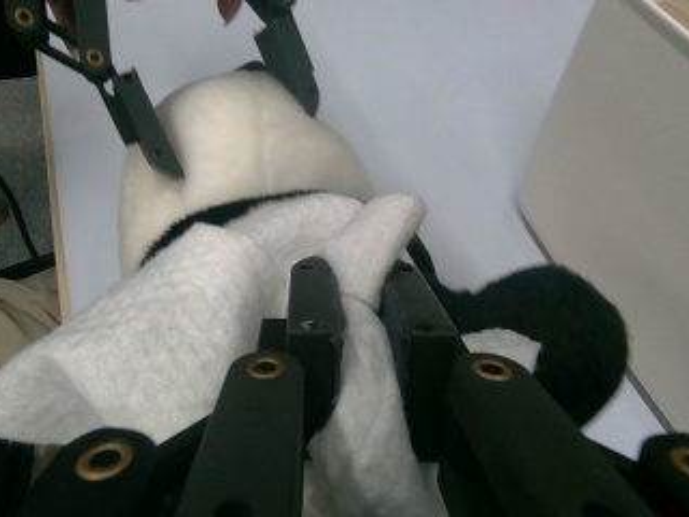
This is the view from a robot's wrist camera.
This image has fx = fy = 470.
Judging by eye, the point at (89, 360) is 8.5 centimetres from the camera.
Of the two, the point at (612, 255) and the point at (664, 136), the one nearest the camera is the point at (664, 136).
Comparing how far the point at (270, 412) and the point at (580, 91) are from the camera, the nearer is the point at (270, 412).
